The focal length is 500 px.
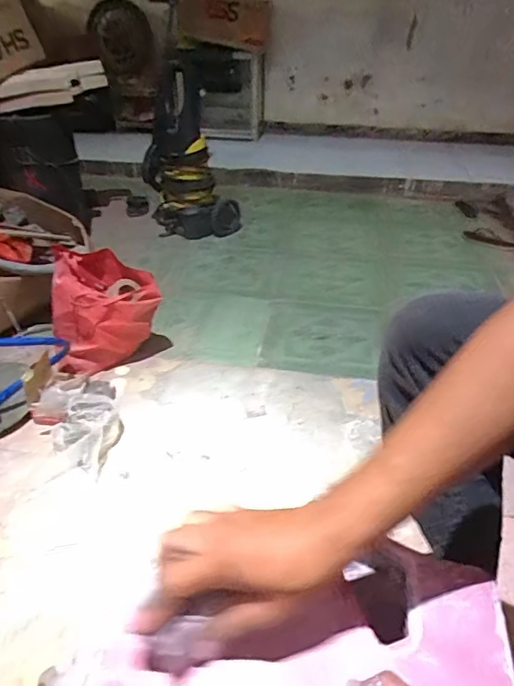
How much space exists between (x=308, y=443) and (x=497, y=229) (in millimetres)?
1455

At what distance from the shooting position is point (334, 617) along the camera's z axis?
14.91 inches

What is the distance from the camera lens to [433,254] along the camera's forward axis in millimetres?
2021

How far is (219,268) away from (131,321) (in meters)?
0.619

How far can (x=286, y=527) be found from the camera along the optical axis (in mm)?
355

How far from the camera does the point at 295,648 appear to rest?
1.191 ft

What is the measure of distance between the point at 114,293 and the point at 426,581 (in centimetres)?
103.4

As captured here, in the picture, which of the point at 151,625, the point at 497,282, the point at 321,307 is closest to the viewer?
the point at 151,625

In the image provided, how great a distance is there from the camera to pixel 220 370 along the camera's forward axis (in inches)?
53.76

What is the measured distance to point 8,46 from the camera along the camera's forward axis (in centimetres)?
161.4

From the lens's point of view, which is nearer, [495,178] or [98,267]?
[98,267]

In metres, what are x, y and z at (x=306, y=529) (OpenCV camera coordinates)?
(0.035, 0.130, 0.351)

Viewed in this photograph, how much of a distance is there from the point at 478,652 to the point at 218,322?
49.97 inches

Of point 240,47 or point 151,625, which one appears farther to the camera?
point 240,47

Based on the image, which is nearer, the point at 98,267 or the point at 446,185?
the point at 98,267

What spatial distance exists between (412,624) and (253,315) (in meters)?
1.287

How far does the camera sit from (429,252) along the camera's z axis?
2.030 meters

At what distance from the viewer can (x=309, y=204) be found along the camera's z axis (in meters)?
2.329

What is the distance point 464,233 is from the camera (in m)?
2.091

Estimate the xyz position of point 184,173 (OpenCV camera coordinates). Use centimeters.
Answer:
(-27.3, -63.6, 188.7)

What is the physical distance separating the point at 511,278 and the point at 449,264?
226mm

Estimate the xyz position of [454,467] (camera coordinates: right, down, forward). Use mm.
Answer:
(135, 85, 344)

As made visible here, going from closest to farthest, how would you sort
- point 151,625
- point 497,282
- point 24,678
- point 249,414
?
point 151,625 < point 24,678 < point 249,414 < point 497,282
